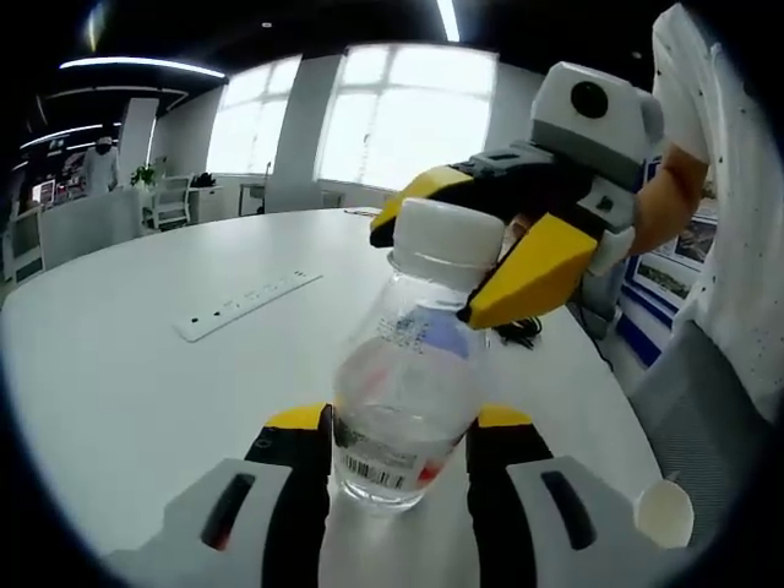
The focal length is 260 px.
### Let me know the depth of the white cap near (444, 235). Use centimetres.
6.7 cm

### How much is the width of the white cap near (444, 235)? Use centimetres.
3.0 cm

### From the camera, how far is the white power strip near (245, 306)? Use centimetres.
30.7 cm

